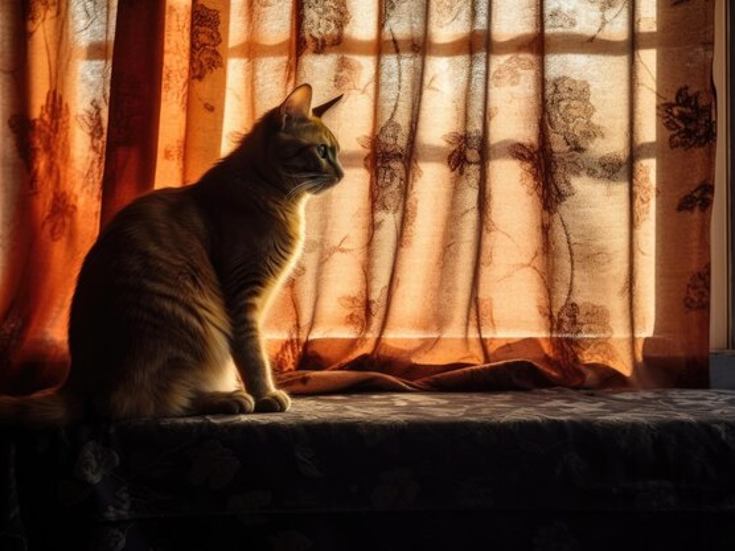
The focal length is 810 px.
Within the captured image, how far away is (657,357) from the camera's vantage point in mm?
1727

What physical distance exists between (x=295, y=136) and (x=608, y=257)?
28.1 inches

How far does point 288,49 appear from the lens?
1.75 m

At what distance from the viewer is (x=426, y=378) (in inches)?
67.9

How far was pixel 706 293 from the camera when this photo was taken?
1.69m

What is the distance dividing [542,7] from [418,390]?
852 millimetres

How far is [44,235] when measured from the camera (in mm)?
1705

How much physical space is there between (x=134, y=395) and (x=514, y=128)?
0.96m

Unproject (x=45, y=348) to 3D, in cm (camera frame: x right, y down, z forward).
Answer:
(-68, 15, 169)

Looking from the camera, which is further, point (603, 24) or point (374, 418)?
point (603, 24)

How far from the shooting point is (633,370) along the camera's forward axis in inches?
67.7

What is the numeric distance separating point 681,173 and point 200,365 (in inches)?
42.0

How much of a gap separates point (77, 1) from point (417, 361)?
3.53ft

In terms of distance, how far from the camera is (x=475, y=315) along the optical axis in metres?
1.75

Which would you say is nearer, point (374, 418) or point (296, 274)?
point (374, 418)

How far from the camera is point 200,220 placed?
147 cm

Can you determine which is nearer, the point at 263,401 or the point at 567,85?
the point at 263,401

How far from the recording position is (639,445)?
4.19 ft

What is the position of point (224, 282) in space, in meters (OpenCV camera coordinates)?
(-0.26, 0.01, 1.45)

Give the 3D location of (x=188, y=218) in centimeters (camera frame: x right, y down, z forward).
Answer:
(-33, -10, 146)

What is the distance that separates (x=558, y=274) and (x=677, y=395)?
34 cm
